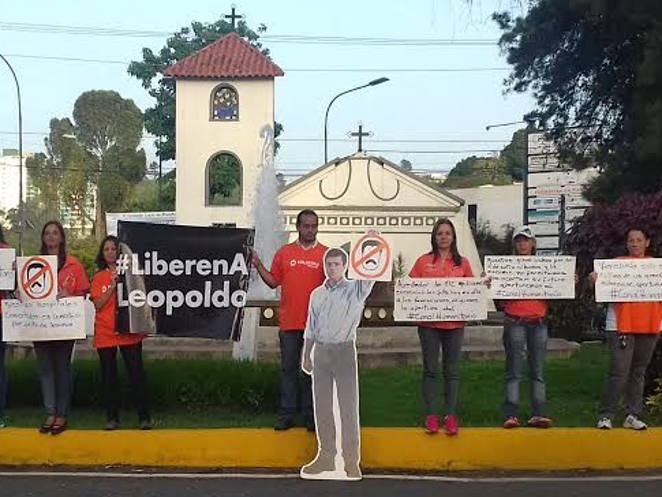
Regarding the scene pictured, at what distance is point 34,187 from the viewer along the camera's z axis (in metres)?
77.9

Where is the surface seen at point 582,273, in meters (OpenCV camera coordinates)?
(2.41, 0.25, 13.26)

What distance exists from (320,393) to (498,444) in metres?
1.54

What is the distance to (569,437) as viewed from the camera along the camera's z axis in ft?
34.9

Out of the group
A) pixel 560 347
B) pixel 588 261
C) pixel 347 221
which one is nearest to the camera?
pixel 588 261

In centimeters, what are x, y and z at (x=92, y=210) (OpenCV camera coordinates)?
(-1355, -213, 7675)

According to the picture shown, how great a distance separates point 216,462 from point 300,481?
999 millimetres

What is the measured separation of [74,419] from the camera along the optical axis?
40.1 ft

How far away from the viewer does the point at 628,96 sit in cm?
3244

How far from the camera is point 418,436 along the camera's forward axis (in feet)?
35.0

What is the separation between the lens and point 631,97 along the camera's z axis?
3184 cm

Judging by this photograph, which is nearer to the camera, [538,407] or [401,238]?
[538,407]

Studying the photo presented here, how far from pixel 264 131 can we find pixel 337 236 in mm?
4116

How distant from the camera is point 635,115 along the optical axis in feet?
98.9

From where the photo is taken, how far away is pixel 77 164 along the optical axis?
75.3m

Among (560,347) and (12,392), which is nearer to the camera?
(12,392)

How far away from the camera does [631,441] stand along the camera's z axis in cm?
1062

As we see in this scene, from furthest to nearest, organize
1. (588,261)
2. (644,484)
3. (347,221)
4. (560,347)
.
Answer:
(347,221) → (560,347) → (588,261) → (644,484)

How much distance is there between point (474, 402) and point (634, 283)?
2.73 metres

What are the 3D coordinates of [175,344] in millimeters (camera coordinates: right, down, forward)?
(-2656, 1641, 23073)

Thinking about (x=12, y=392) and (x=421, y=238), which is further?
(x=421, y=238)

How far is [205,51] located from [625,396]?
3494cm

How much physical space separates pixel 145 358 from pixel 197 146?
30.8 metres
